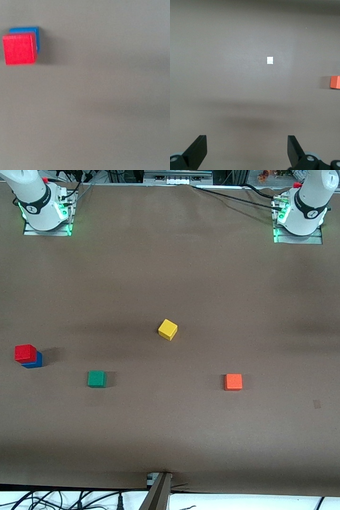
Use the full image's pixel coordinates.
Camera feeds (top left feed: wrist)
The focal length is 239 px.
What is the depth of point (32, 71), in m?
0.508
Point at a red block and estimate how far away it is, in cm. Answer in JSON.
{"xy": [19, 49], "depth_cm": 38.6}
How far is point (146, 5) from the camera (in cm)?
45.0
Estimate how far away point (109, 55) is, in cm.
48.7
